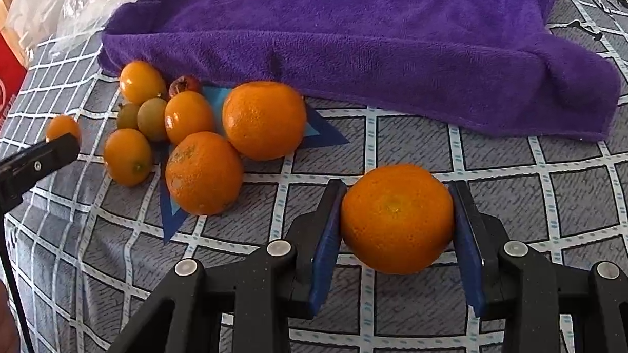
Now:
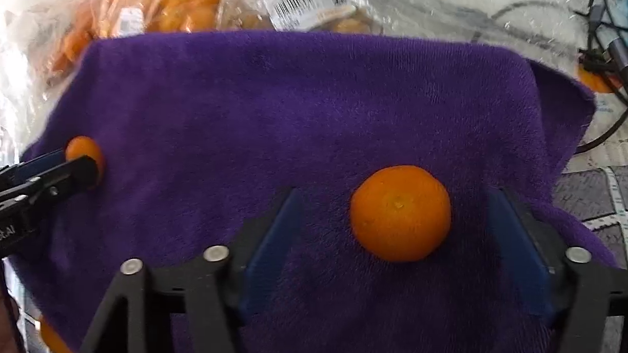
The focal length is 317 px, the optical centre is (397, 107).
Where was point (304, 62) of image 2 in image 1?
out of view
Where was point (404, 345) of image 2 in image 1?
[454, 22]
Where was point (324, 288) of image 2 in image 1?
[405, 2]
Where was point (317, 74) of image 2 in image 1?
out of view
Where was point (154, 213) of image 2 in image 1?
out of view
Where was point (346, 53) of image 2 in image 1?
out of view
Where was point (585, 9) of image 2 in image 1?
out of view
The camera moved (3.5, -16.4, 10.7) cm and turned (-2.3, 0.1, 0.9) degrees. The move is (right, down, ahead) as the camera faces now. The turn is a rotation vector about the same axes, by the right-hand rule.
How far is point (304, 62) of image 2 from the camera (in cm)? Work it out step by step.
In image 1: out of view, so can't triangulate
Depth ≈ 16.6 cm
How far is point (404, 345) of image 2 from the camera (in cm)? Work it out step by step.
In image 1: (454, 22)
Lens distortion: too large to triangulate
Depth ≈ 10.2 cm
